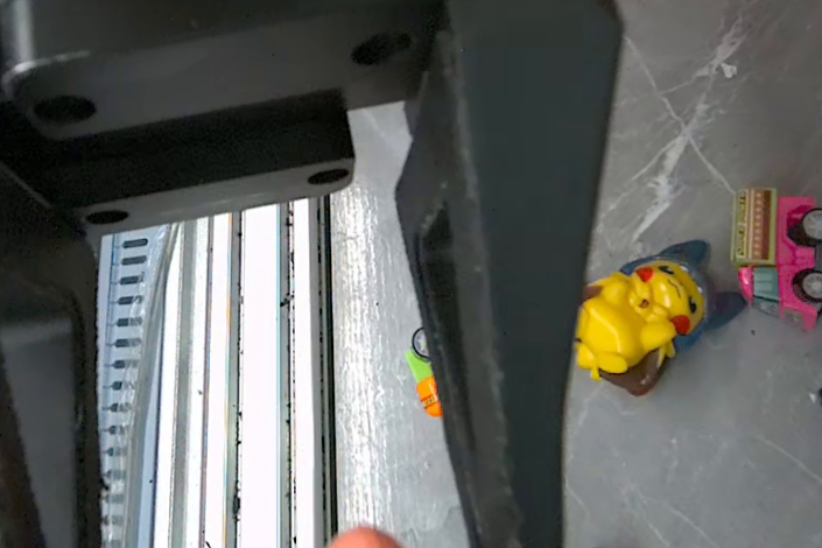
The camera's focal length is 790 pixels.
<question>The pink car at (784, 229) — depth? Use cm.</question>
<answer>approximately 30.9 cm</answer>
